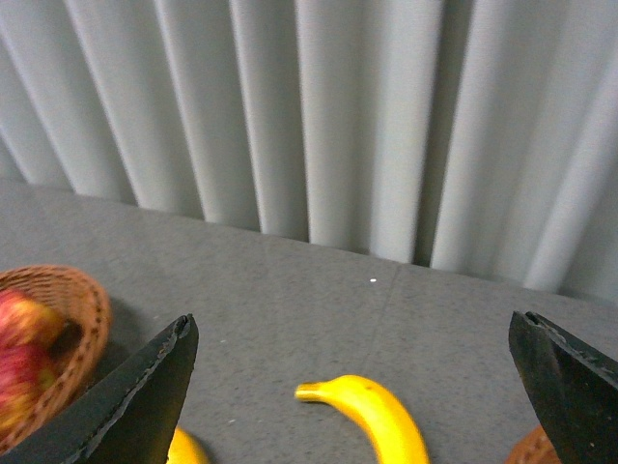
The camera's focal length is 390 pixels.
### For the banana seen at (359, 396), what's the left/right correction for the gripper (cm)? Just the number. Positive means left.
-3.4

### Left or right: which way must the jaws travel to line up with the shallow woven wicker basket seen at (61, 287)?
left

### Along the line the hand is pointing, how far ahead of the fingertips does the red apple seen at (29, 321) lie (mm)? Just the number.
193

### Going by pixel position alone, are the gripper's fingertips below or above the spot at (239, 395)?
above

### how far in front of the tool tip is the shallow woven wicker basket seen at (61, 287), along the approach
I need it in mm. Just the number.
271

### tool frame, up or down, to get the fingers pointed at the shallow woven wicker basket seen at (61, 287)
down

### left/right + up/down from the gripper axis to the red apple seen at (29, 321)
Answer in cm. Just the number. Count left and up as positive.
+27.3, -17.9

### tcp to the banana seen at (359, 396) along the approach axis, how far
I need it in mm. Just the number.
138

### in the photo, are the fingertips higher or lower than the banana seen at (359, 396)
higher

